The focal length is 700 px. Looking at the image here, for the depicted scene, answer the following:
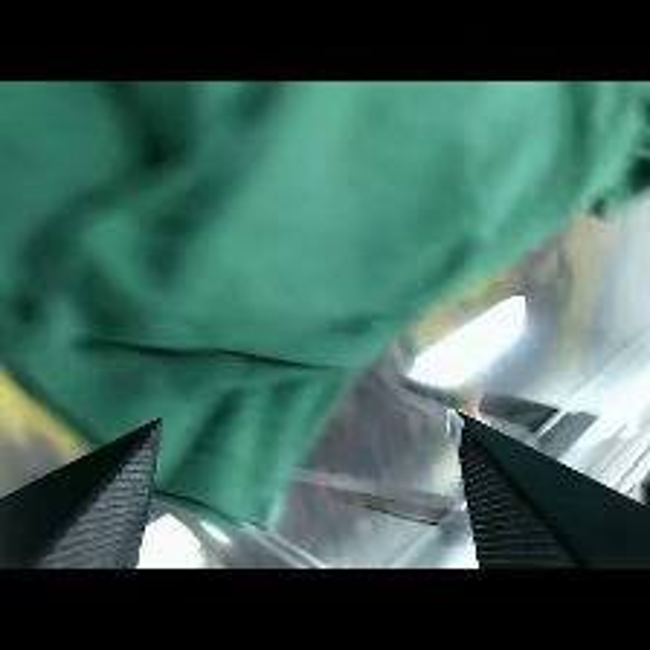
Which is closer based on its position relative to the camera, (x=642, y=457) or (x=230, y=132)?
(x=230, y=132)

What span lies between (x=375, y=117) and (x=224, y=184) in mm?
94

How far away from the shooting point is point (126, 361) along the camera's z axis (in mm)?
294

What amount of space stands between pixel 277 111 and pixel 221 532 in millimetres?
214

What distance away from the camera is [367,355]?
1.280 feet

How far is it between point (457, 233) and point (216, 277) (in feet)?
0.578

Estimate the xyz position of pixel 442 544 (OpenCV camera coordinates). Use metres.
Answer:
(0.104, 0.156, 0.521)

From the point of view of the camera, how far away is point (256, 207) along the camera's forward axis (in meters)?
0.309

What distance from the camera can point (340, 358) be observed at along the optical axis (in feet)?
1.233

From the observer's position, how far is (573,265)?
55.5 cm

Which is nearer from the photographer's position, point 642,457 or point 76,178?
point 76,178

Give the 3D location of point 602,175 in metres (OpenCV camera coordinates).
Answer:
(0.220, -0.118, 0.512)

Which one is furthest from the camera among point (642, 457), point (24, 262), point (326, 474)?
point (642, 457)

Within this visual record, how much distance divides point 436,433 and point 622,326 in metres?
0.276

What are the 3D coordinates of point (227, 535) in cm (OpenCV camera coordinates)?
(-4.0, 10.6, 37.1)

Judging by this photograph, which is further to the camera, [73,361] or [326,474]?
[326,474]

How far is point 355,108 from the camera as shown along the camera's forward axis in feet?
1.087

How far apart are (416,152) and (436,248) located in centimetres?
6.4

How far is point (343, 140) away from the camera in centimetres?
33.2

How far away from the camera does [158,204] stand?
279mm

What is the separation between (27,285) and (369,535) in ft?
0.949

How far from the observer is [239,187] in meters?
0.299

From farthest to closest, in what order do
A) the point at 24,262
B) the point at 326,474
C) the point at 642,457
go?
the point at 642,457, the point at 326,474, the point at 24,262
